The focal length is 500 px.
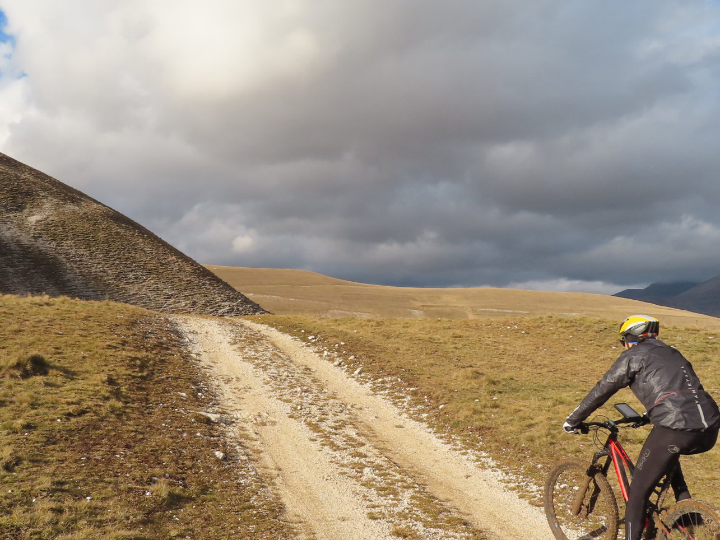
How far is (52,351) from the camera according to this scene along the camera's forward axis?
17615 millimetres

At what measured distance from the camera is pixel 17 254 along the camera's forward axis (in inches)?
1960

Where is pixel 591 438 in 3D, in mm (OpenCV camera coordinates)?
(6656, 4932, 14631)

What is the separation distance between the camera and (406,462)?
12502 millimetres

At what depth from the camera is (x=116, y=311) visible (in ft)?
95.6

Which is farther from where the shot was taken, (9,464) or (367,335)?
(367,335)

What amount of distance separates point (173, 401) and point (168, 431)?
8.50 ft

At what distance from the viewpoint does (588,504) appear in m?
8.47

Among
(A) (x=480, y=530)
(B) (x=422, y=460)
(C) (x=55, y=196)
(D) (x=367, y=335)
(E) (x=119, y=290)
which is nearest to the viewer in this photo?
(A) (x=480, y=530)

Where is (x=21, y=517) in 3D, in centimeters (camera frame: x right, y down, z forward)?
(-568, 415, 783)

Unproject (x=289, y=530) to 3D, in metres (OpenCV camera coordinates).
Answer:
(-1.28, 4.74, 8.72)

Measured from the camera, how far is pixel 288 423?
1499 cm

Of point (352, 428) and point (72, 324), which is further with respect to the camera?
point (72, 324)

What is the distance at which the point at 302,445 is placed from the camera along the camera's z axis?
1323 cm

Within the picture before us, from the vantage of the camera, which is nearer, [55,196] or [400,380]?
[400,380]

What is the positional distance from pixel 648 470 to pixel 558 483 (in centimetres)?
269

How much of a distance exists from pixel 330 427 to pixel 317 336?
14.7m

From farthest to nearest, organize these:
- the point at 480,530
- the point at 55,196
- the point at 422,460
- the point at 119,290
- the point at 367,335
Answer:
the point at 55,196
the point at 119,290
the point at 367,335
the point at 422,460
the point at 480,530

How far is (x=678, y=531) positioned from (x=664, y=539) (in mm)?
212

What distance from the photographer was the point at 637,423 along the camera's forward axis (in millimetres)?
7422

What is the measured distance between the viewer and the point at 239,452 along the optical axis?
41.0 ft

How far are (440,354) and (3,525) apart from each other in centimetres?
1941

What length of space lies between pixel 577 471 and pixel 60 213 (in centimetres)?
6912
